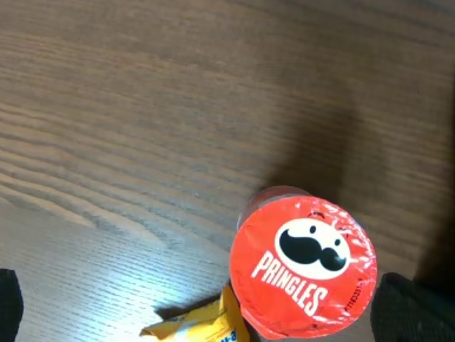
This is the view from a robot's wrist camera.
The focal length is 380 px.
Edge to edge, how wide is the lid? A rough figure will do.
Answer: ~7 centimeters
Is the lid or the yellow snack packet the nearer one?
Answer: the lid
